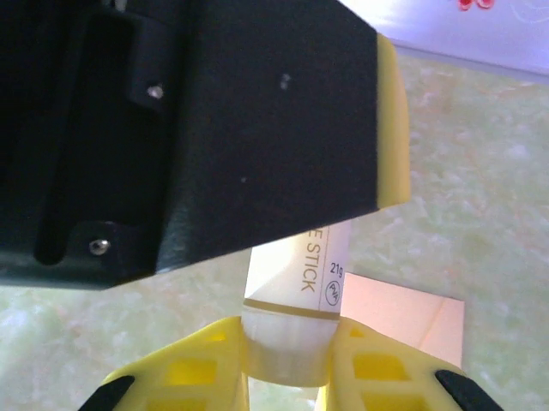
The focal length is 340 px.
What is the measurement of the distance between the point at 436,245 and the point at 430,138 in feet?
0.45

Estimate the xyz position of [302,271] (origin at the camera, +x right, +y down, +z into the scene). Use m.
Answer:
(0.006, 0.015, 0.078)

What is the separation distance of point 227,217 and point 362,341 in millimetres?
49

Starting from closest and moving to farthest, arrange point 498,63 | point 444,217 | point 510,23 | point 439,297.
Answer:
point 439,297, point 444,217, point 510,23, point 498,63

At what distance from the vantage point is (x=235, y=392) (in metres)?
0.06

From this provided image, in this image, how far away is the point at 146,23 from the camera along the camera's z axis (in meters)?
0.05

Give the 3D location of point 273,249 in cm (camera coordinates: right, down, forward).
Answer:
(-0.1, 1.1, 8.2)

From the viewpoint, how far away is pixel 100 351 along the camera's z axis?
31.9cm

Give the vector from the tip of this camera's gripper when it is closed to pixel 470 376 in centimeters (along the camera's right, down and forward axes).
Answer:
(16.0, 10.6, 18.3)

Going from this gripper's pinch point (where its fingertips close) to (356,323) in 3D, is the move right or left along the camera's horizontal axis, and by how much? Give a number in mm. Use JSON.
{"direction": "right", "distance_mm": 19}

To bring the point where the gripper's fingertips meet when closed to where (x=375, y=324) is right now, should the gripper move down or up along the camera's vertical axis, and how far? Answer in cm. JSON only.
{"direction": "down", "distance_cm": 7.2}

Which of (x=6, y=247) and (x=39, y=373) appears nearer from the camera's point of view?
(x=6, y=247)

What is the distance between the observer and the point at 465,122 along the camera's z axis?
0.40 meters

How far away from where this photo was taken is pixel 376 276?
1.065 feet

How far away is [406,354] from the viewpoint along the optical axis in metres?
0.07

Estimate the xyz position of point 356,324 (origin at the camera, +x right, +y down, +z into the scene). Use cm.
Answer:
(2.0, 3.0, 8.4)

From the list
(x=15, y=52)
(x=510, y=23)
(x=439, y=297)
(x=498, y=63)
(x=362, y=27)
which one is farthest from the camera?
(x=498, y=63)

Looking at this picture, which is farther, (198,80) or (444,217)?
(444,217)

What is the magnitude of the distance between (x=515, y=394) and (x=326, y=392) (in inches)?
11.42

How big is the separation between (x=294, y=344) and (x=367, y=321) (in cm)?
25.2

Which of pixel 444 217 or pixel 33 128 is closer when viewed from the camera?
pixel 33 128

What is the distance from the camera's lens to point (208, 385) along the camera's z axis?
61 mm

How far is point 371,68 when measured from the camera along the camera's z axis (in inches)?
2.42

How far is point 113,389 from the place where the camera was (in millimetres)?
60

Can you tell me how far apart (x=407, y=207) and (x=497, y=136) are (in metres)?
0.15

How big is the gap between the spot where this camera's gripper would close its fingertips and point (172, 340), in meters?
0.26
